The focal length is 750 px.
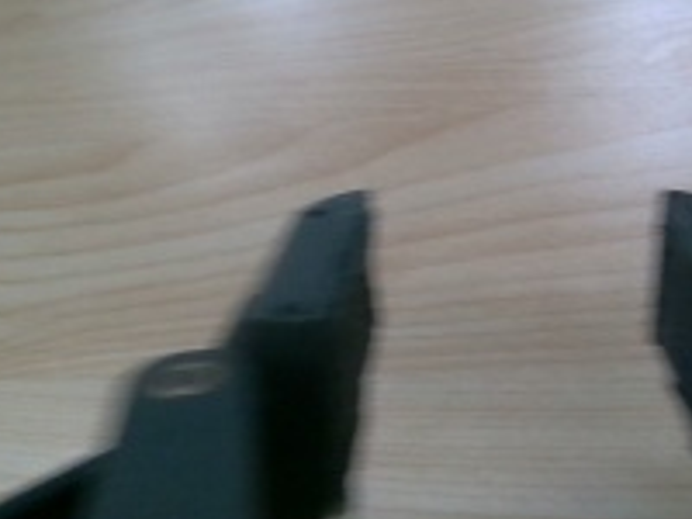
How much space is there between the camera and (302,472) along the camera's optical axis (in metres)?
0.08

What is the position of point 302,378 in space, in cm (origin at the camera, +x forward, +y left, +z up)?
(7.5, 0.4, -1.1)

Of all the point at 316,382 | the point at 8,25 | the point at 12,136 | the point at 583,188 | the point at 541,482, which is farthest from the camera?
the point at 8,25

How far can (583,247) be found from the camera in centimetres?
16.0

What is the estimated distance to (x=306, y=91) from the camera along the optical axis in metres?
0.23

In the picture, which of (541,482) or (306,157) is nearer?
(541,482)

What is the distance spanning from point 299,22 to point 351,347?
0.679 feet

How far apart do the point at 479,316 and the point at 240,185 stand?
0.276 ft

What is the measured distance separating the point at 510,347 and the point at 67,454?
0.09 m

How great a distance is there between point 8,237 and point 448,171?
12.3 cm

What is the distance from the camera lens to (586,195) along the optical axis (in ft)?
0.56

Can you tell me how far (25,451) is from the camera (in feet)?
0.55

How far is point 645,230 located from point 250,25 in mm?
172

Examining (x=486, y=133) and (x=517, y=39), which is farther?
(x=517, y=39)

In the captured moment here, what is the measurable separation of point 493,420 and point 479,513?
0.02m

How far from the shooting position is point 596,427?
132 mm

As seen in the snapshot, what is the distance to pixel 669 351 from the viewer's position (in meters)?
0.09

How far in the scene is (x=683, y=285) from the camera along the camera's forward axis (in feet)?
0.27

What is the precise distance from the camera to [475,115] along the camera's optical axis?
20.2 centimetres

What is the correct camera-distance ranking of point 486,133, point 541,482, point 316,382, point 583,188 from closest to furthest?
point 316,382, point 541,482, point 583,188, point 486,133

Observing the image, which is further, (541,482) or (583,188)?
(583,188)

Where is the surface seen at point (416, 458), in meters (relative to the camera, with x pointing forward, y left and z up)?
(0.139, -0.013, -0.036)

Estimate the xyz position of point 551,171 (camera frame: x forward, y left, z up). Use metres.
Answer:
(0.179, -0.051, 0.022)
